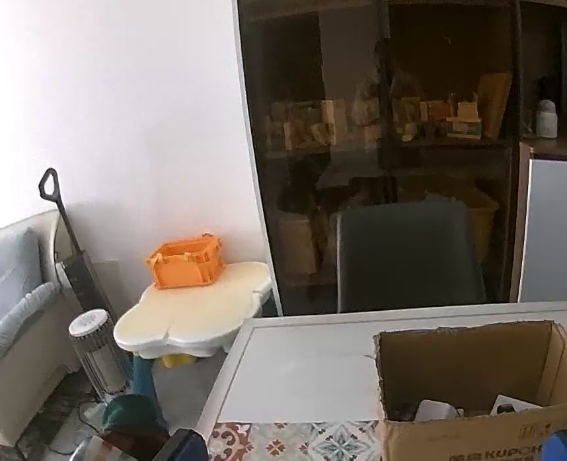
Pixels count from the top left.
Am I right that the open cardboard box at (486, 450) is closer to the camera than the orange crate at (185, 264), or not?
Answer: Yes.
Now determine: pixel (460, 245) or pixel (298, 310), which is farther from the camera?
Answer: Pixel (298, 310) is farther.
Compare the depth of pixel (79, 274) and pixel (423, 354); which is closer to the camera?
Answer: That would be pixel (423, 354).
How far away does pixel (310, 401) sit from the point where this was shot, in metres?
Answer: Roughly 0.58m from the viewpoint.
